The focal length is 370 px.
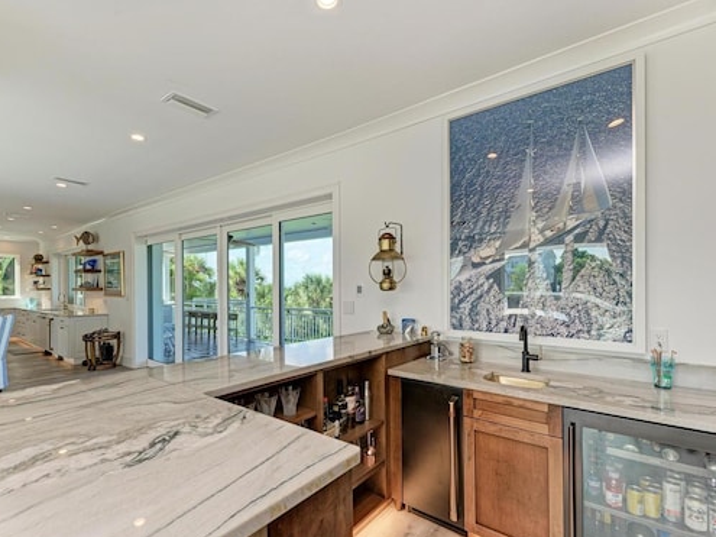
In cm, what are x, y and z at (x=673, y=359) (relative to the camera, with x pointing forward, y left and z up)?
(192, -156, -46)

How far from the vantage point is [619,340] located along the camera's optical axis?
209 centimetres

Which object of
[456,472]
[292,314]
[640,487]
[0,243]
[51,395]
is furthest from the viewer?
[0,243]

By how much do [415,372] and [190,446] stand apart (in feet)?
4.99

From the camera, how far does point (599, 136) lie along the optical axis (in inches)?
86.6

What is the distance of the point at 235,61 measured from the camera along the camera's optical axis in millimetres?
2151

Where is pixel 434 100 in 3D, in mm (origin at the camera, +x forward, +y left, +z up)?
(2697, -530, 1182)

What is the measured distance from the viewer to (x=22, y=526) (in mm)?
560

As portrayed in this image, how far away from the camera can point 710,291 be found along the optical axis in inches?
75.6

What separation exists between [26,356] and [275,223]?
7206 millimetres

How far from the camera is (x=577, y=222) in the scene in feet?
7.31

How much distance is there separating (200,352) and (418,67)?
4.56 m

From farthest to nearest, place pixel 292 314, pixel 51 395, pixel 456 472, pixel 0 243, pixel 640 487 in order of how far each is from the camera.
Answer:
pixel 0 243, pixel 292 314, pixel 456 472, pixel 640 487, pixel 51 395

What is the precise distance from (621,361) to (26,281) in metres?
12.4

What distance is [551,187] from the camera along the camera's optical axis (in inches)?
91.6

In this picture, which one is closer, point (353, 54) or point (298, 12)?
point (298, 12)

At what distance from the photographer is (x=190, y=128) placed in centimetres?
298

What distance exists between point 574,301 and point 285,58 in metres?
2.19

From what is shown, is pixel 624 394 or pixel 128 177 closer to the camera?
pixel 624 394

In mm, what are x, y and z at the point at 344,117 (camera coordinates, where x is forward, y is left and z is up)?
(2936, 115, 1176)

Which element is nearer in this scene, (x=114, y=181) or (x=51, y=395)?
(x=51, y=395)

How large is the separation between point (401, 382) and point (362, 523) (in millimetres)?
827

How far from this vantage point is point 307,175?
11.7 feet
